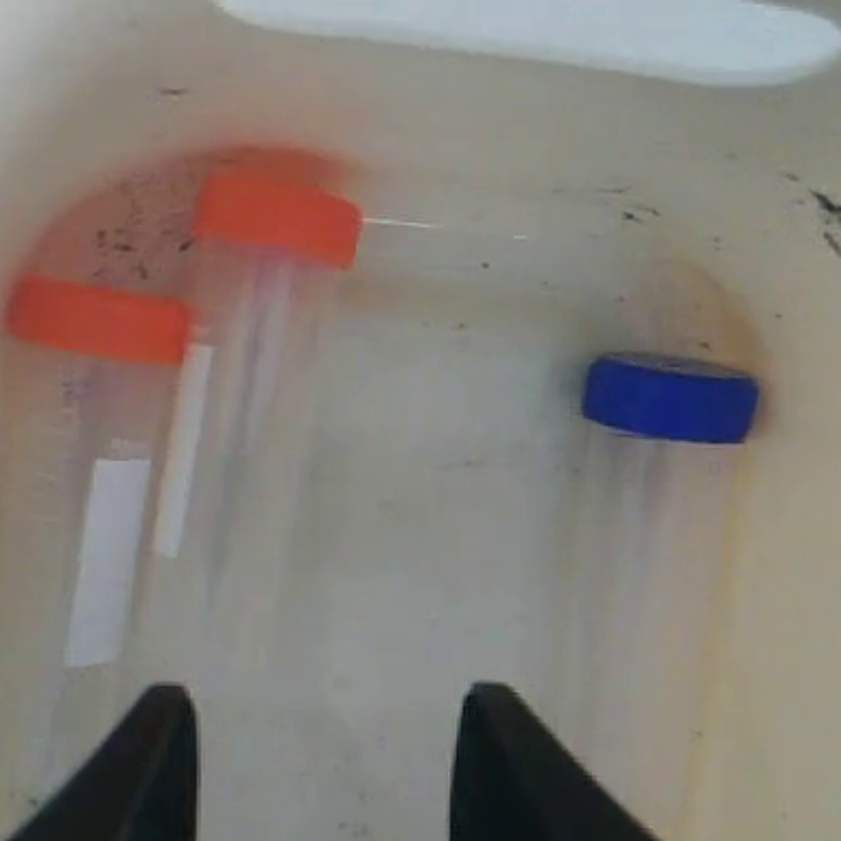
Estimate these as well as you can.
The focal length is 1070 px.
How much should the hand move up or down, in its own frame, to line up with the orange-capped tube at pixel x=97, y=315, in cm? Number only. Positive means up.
2.7

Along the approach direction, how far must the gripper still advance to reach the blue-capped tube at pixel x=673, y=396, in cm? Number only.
10.7

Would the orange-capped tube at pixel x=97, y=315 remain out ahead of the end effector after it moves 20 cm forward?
Nope.

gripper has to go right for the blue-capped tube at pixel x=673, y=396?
Yep.

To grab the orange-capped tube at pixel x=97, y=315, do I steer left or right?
left

